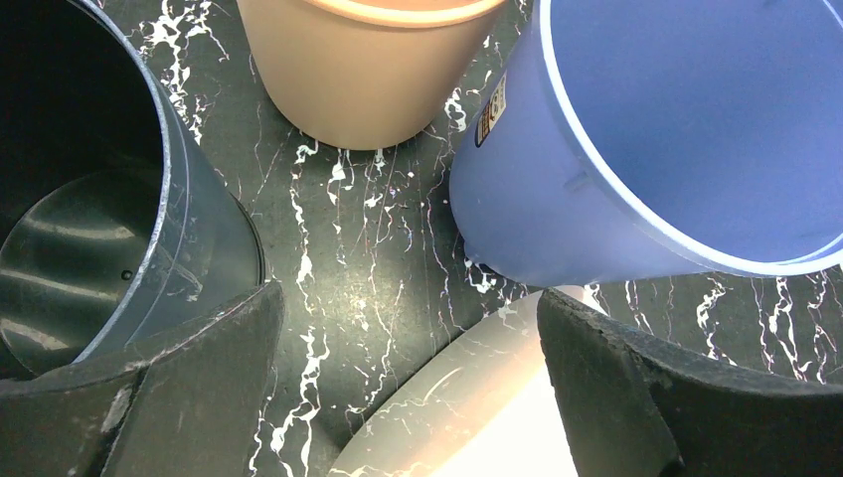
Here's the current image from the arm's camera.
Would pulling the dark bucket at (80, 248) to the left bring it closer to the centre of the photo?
no
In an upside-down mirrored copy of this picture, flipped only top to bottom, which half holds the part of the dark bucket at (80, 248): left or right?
left
